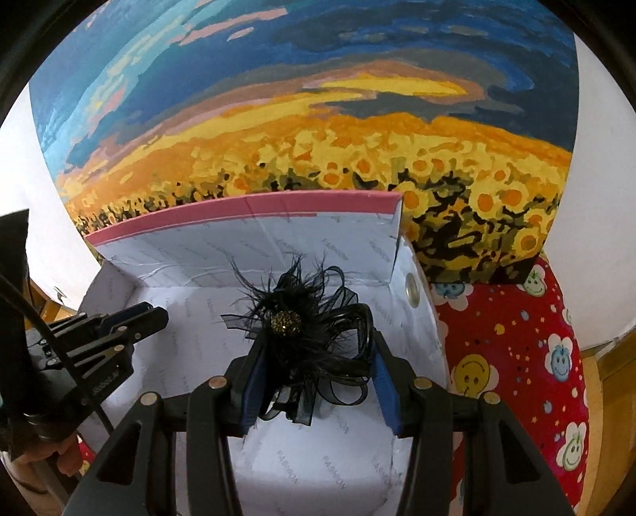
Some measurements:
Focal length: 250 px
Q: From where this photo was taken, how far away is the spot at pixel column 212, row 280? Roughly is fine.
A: It's 8 in away.
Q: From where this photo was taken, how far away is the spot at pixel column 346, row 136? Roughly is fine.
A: It's 4 in away.
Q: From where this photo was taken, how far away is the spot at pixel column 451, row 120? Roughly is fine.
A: It's 4 in away.
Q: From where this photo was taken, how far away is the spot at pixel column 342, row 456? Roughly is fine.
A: It's 4 in away.
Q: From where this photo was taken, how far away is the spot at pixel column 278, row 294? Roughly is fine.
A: It's 5 in away.
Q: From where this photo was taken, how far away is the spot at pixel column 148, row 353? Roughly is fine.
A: It's 6 in away.
